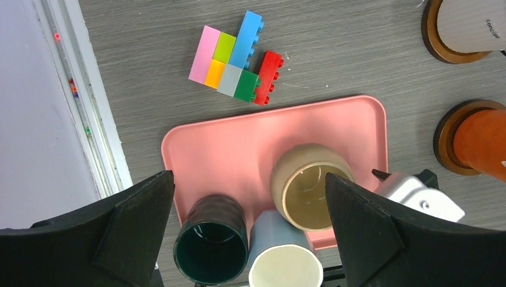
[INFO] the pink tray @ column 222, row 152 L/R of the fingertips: Left.
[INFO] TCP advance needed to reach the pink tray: 14.2 cm.
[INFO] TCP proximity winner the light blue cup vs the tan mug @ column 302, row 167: The tan mug.
